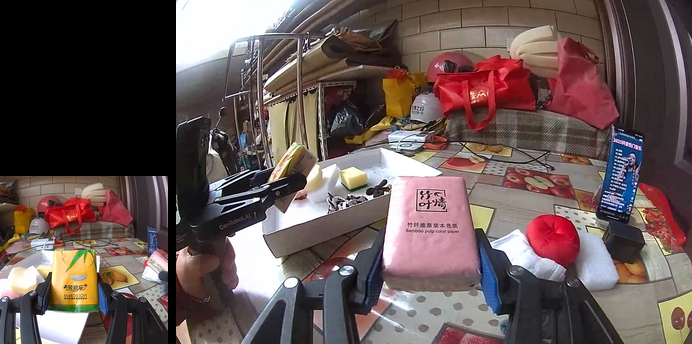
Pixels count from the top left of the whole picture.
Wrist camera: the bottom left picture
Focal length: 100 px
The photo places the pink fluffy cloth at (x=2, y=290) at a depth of 157 millimetres.
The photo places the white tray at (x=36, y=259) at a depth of 377 millimetres.
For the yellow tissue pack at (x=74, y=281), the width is 46 millimetres.
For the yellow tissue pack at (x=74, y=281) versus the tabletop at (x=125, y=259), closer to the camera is the yellow tissue pack.
